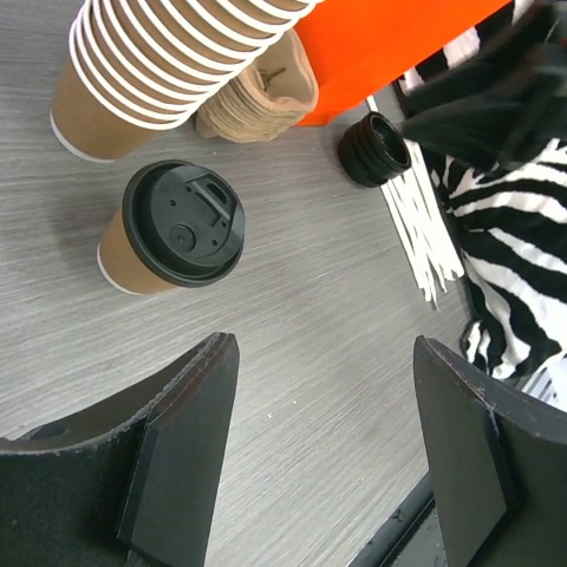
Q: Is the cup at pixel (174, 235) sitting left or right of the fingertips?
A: Left.
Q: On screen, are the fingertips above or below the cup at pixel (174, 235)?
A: The fingertips appear below the cup at pixel (174, 235) in the picture.
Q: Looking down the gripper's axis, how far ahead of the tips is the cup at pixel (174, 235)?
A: The cup at pixel (174, 235): 0.134 m.
